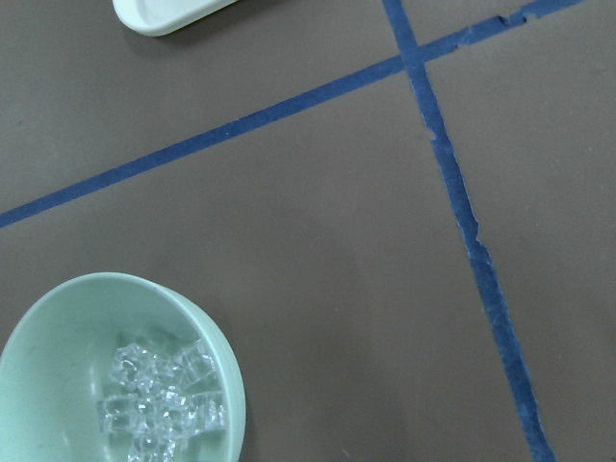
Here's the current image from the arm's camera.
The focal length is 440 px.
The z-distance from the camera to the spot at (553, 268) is 211mm.
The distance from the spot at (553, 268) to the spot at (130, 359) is 228mm.
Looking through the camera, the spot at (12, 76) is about 327mm away.
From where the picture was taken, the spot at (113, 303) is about 238mm away.
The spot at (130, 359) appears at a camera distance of 252mm.
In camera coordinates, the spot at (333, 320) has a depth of 237mm.
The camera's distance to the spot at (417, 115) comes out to 237mm.
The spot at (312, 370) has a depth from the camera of 237mm.
